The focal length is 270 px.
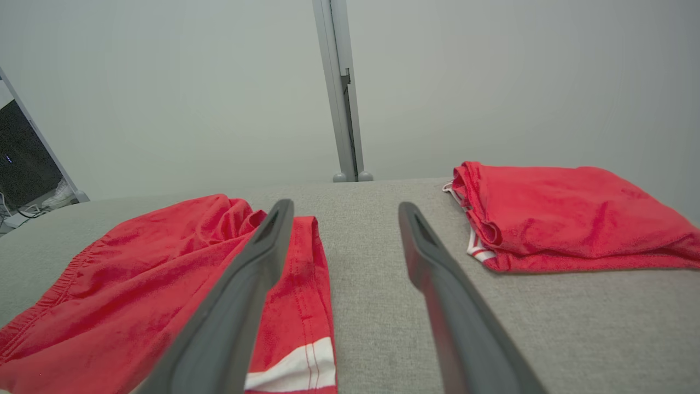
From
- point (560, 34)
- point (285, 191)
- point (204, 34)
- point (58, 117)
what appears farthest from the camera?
point (58, 117)

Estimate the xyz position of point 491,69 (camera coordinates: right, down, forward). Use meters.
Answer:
(0.302, -0.260, 0.560)

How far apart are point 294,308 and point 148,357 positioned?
0.098m

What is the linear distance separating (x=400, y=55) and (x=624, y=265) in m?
0.520

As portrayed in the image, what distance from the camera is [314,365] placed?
0.169m

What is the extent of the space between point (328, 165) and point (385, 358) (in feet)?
1.928

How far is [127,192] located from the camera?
2.938ft

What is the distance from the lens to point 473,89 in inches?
23.01

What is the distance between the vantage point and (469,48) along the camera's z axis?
1.794 ft

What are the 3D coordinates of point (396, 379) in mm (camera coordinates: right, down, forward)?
(30, 119, 167)

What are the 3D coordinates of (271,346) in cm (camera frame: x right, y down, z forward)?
(-5.3, 10.6, 18.1)

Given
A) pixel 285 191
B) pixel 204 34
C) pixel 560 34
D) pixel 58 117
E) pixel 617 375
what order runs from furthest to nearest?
pixel 58 117, pixel 204 34, pixel 560 34, pixel 285 191, pixel 617 375

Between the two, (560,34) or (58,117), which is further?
(58,117)

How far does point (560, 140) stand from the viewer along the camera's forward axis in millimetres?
610

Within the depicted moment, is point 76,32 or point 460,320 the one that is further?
point 76,32

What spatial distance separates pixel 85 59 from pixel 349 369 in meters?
0.979

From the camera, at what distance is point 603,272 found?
21.5 cm

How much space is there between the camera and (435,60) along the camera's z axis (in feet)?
1.862

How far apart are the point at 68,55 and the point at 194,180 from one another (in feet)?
1.489

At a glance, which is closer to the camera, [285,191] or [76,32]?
[285,191]

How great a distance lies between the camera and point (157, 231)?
0.308 m

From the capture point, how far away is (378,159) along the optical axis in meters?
0.704

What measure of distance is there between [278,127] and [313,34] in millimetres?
236
